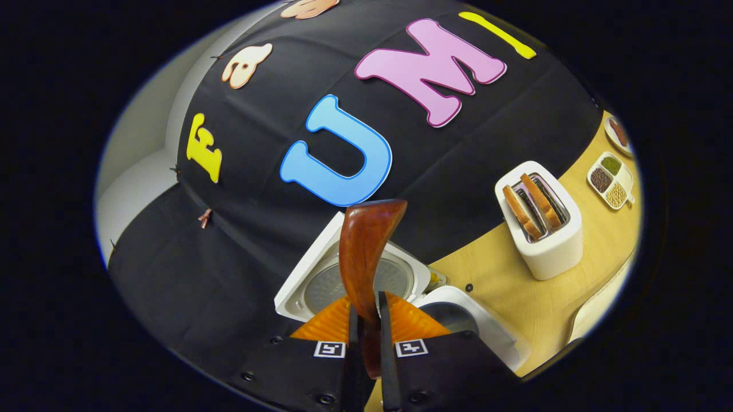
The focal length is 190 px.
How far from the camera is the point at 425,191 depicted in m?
0.534

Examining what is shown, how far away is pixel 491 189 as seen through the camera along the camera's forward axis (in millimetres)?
497

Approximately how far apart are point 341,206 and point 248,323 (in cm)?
87.7

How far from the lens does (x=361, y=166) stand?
1.763 ft

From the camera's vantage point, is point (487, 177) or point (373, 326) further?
point (487, 177)

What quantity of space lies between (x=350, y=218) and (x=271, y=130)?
61.1cm

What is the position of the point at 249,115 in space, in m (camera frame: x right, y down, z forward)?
(-0.425, -0.389, 0.477)

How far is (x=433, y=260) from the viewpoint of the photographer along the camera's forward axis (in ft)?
2.122

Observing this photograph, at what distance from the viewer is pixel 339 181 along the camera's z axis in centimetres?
56.4

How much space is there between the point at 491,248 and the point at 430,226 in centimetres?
22.3

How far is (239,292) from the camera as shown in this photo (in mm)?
777

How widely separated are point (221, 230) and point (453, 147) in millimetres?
1085

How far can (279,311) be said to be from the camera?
243mm

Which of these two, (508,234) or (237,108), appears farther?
(237,108)

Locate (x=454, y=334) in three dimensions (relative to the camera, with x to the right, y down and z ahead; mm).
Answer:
(45, 72, 65)

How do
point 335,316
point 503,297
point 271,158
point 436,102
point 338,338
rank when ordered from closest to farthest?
point 338,338
point 335,316
point 503,297
point 436,102
point 271,158

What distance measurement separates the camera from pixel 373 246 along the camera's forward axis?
9.1cm

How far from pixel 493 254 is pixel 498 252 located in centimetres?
1.8

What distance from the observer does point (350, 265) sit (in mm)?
93

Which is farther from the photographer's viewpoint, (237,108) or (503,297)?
(237,108)

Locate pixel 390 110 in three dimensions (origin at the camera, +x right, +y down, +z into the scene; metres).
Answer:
(0.065, -0.308, 0.431)

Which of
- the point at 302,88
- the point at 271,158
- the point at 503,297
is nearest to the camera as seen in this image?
the point at 503,297

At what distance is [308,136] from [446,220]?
1.770 feet
